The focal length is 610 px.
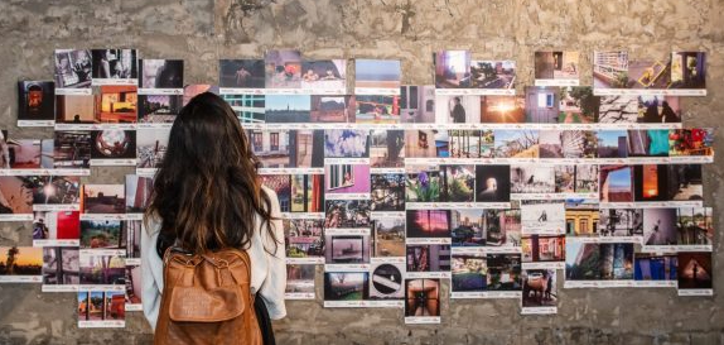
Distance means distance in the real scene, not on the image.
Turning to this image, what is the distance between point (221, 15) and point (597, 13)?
6.25ft

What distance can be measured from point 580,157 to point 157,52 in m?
2.19

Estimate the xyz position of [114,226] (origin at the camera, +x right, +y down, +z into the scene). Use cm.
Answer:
(-123, 27, 298)

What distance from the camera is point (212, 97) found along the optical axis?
198 cm

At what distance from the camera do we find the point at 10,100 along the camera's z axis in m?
2.99

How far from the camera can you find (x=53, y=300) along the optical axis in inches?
117

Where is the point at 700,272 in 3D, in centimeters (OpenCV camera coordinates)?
(173, 51, 313)

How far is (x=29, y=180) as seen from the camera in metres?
2.98

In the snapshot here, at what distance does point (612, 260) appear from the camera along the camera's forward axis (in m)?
3.10

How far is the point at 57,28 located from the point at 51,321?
145 cm

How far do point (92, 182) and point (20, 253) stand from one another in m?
0.49

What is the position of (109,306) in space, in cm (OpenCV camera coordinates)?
(-125, 66, 297)

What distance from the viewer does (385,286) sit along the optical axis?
9.92 ft

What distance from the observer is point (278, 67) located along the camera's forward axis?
3.01 metres

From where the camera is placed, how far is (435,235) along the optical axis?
120 inches

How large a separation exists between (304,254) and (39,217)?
4.34 ft

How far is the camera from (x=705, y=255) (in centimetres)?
313

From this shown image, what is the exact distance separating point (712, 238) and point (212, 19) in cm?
277
